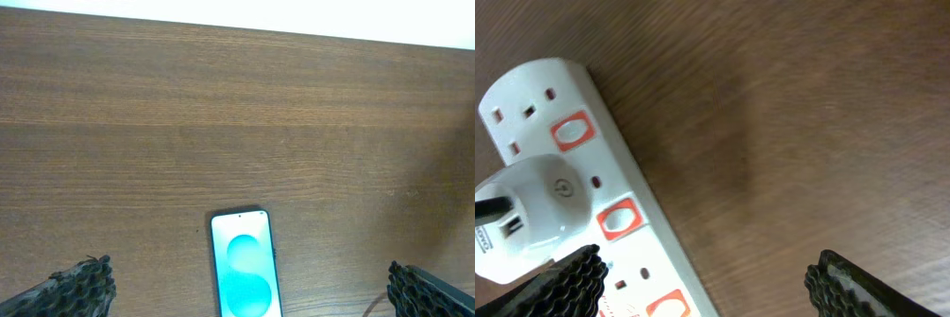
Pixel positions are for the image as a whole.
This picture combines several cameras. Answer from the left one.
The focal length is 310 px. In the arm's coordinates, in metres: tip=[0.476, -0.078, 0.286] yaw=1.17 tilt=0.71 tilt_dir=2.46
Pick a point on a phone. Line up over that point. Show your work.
Phone: pixel (248, 290)
Going straight down, the gripper lands at: (199, 248)
Error right in the picture ≈ 0.061 m
Error up in the picture ≈ -0.048 m
Picture right, in the arm's axes = (cos(yaw), sin(yaw)) = (cos(1.17), sin(1.17)) = (0.390, 0.921)
Picture up, in the arm's axes = (-sin(yaw), cos(yaw)) = (-0.921, 0.390)
Move = error right × picture right + error up × picture up = 0.061 × (0.390, 0.921) + (-0.048) × (-0.921, 0.390) = (0.068, 0.037) m
Target = tip + move = (0.476, -0.078) + (0.068, 0.037) = (0.544, -0.041) m
Distance to move = √(0.068² + 0.037²) = 0.077 m
Already lined up (within 0.02 m)? 0.077 ≥ 0.02, so no
